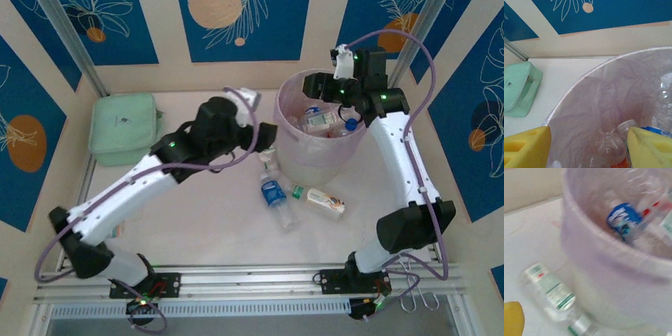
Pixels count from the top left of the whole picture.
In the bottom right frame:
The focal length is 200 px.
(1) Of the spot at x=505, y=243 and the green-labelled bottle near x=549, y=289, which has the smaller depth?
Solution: The green-labelled bottle near x=549, y=289.
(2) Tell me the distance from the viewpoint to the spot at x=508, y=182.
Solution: Approximately 55.5 cm.
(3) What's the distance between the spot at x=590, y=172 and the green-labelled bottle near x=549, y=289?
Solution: Approximately 23.7 cm.
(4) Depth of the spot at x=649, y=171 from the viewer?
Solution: Approximately 33.4 cm.
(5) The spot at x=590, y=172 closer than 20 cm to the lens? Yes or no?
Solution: No.
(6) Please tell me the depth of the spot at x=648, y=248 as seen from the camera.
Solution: Approximately 24.7 cm.
